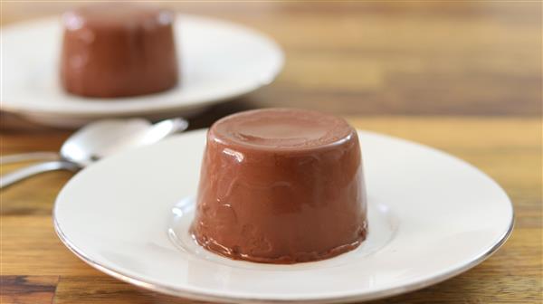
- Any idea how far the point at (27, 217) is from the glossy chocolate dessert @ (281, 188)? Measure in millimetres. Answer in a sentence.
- The vector from the point at (27, 217) to the glossy chocolate dessert @ (281, 188) has a length of 132 millimetres.
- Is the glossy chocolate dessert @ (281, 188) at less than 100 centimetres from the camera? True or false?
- true
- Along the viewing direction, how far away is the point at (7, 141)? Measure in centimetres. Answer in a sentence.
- The point at (7, 141) appears at a camera distance of 74.8 centimetres.
